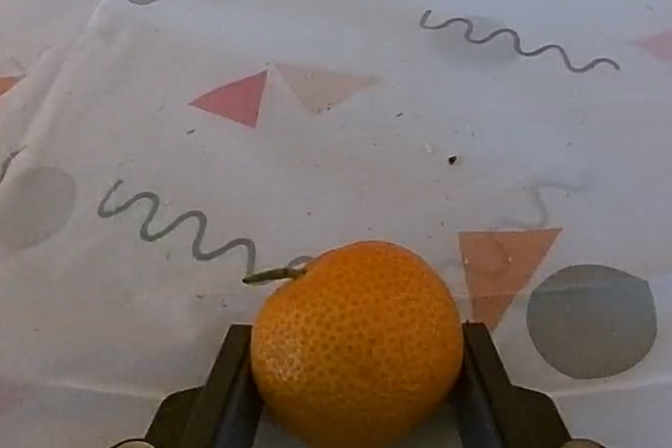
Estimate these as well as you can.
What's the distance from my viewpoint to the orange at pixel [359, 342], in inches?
Its depth is about 3.6 inches.

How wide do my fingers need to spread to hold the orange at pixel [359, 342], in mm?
36 millimetres

